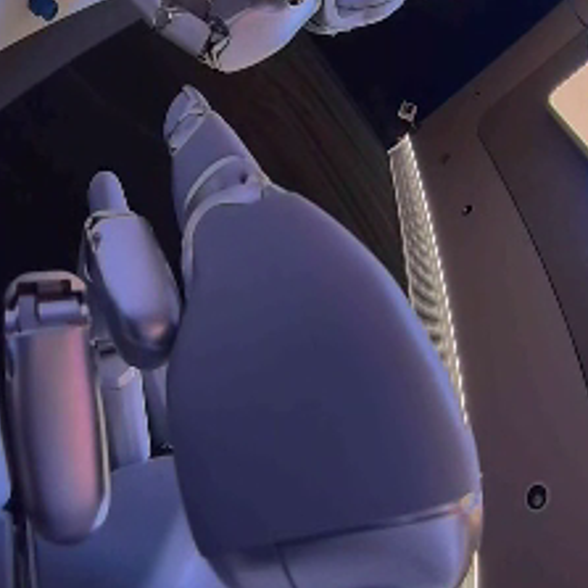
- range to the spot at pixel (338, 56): 2.60 m
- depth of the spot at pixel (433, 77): 2.60 m
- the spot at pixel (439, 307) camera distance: 1.83 m
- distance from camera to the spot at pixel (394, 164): 2.80 m
